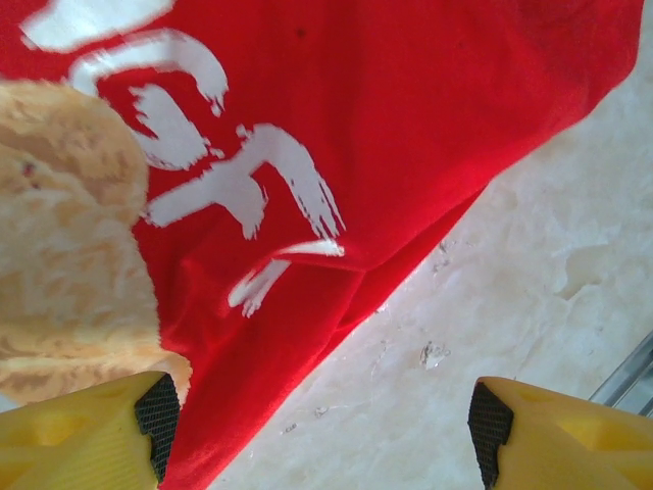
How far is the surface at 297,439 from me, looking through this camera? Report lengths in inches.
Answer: Around 7.2 in.
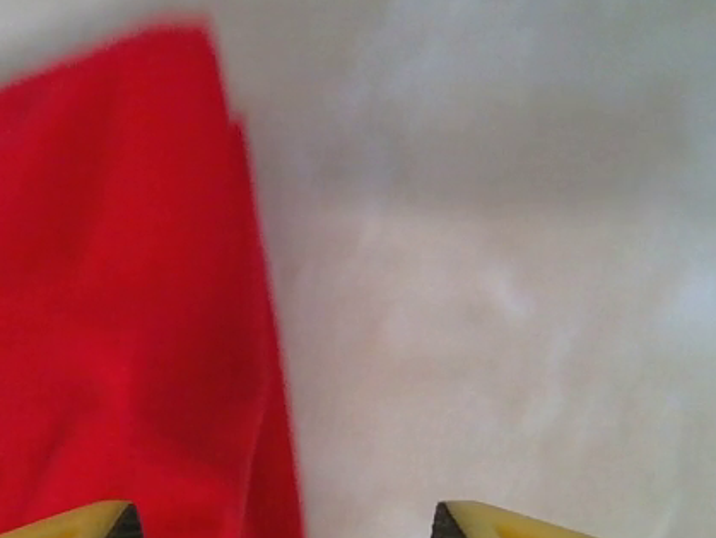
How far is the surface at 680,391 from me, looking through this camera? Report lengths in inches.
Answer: Around 7.1 in.
